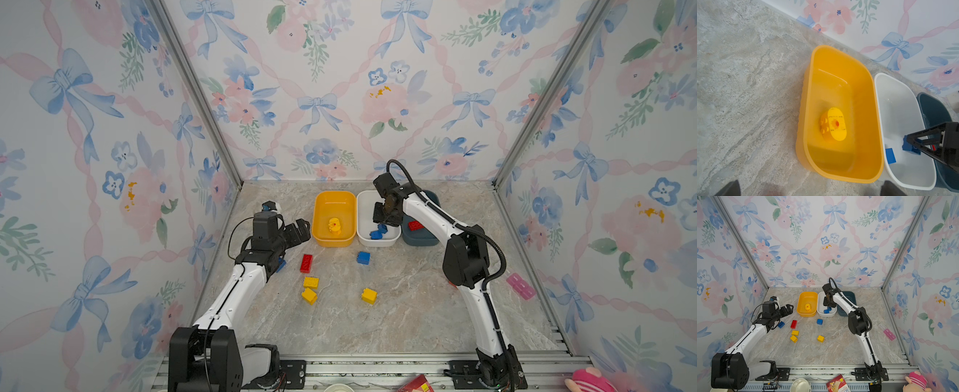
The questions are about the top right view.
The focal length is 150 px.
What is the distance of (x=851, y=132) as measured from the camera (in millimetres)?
346

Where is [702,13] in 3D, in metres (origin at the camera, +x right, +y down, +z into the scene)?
(-0.243, -0.153, 0.263)

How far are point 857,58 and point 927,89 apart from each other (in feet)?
1.42

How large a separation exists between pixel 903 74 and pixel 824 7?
0.41m

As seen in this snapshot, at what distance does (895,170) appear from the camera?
0.38 meters

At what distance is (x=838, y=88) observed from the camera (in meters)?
0.38

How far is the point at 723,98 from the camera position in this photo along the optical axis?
0.23 meters

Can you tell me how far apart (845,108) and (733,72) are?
0.826 ft

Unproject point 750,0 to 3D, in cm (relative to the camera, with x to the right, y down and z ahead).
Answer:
(-18.7, -21.8, 34.1)

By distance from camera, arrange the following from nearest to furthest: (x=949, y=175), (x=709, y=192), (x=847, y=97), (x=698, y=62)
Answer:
(x=709, y=192) → (x=698, y=62) → (x=847, y=97) → (x=949, y=175)

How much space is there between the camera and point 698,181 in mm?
171

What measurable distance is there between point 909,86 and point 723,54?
61.0 cm

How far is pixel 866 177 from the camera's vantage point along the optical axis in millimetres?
257

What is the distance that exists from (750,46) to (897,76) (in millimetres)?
514

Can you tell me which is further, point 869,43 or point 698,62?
point 869,43

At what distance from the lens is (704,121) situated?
200 mm

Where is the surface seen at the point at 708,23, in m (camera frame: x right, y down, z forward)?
(-0.230, -0.136, 0.263)

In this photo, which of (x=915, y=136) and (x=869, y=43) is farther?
(x=869, y=43)

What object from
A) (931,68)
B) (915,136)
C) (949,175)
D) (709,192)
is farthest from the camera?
(931,68)

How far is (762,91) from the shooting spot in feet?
0.88

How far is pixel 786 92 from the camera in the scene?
298mm

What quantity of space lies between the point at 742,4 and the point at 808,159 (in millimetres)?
350

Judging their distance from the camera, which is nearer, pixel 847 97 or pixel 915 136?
pixel 915 136
